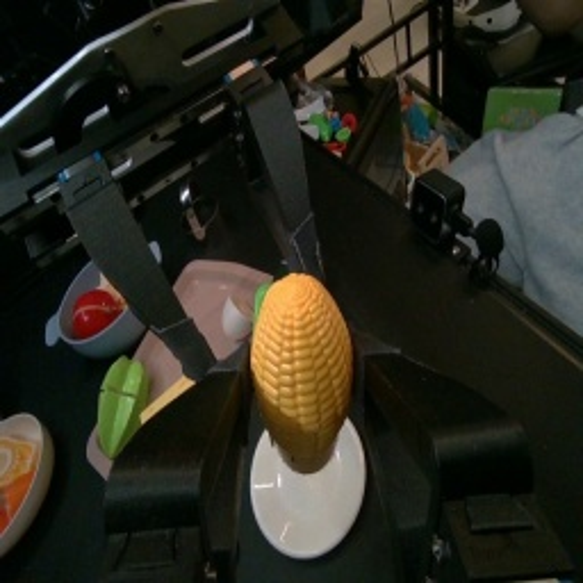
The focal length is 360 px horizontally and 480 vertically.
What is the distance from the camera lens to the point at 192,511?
0.227 feet

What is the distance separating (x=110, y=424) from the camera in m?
0.35

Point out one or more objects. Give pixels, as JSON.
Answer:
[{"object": "cob", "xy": [304, 365]}, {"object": "corn husk", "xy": [119, 406]}]

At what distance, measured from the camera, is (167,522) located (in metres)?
0.07

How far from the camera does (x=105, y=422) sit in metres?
0.35

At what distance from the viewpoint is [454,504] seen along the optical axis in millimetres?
72

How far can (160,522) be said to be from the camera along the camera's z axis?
69mm

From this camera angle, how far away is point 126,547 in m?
0.07

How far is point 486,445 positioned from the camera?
0.07 m
